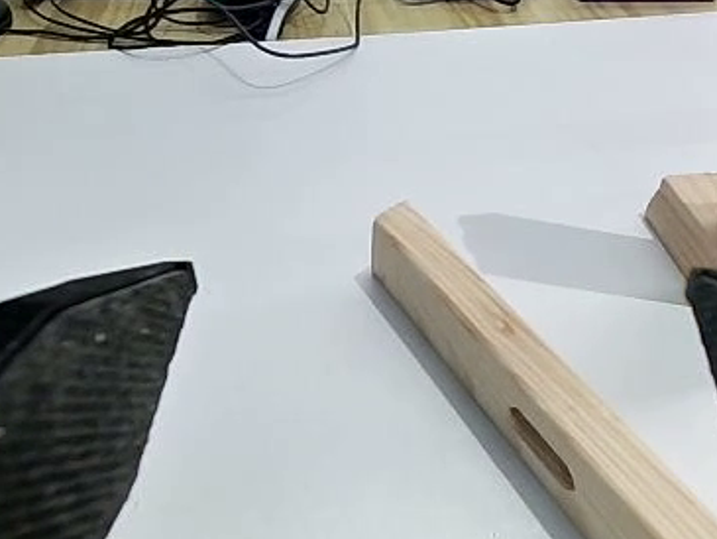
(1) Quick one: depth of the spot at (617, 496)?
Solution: about 15.8 cm
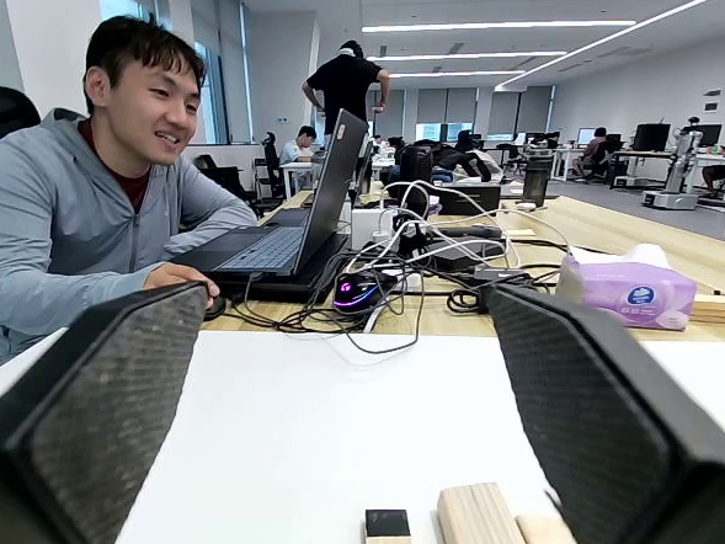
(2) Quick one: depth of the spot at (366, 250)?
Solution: about 63.1 cm
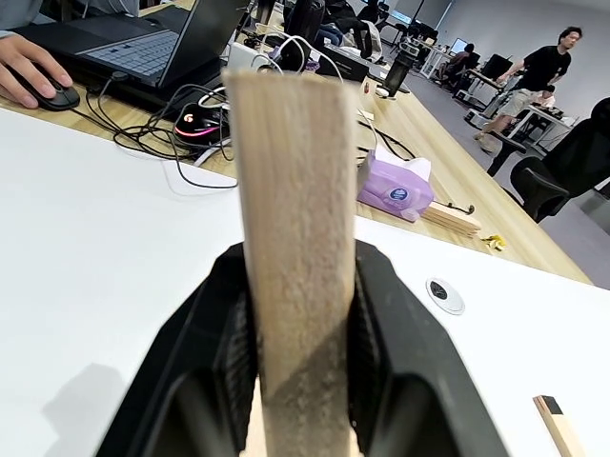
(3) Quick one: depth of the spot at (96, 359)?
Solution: about 20.8 cm
